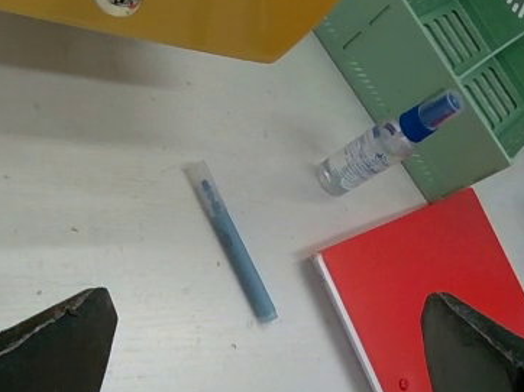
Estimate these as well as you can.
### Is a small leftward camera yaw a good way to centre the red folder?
no

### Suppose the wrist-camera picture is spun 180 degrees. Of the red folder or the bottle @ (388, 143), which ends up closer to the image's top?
the red folder

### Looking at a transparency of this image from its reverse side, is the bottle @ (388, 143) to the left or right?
left

